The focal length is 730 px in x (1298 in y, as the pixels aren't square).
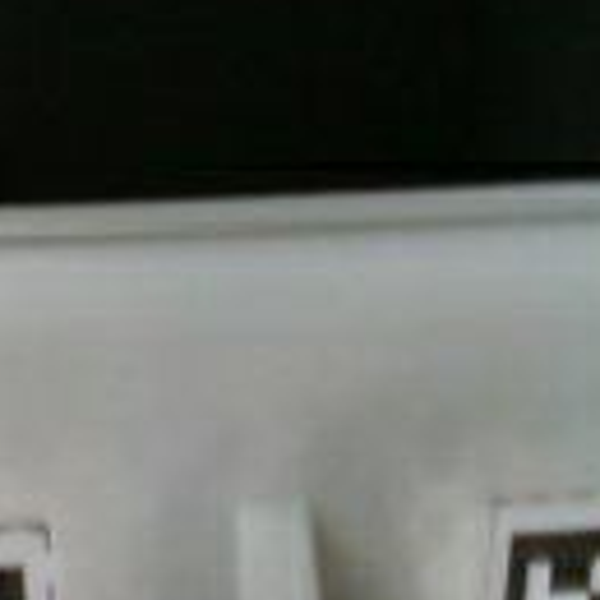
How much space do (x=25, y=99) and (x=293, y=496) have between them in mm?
76

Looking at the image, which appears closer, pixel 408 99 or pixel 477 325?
pixel 477 325

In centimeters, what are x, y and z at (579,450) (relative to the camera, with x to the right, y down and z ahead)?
(2.7, 0.8, 7.6)

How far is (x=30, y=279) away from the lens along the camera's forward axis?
6.5 cm

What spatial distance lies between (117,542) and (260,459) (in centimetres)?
1.5

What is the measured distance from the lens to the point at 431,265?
0.228ft

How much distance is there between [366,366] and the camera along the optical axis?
0.071 metres

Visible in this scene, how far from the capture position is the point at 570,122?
13.7cm

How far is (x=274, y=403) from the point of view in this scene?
0.230 feet

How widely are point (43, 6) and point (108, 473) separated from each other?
2.71 inches

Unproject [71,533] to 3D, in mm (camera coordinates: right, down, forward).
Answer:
(-23, 13, 70)

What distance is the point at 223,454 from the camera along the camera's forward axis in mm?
71

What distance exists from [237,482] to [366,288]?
1.6 centimetres

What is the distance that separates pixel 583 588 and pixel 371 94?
6.7 cm

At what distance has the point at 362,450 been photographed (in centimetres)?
7.2

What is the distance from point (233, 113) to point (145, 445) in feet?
0.214

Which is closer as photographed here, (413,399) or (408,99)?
(413,399)

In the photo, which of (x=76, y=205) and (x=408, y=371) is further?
(x=76, y=205)

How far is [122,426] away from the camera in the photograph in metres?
0.069

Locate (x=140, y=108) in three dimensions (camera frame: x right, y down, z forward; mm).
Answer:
(-28, -19, 127)

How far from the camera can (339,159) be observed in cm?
13.3
